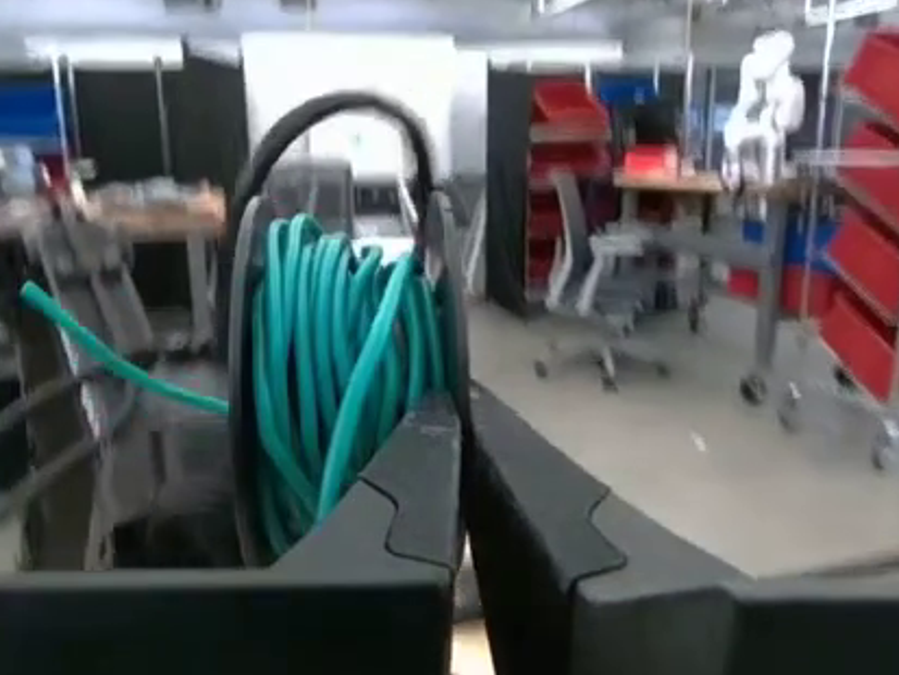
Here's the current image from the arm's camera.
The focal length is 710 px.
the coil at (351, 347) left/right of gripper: left
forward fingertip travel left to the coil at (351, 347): 1 cm
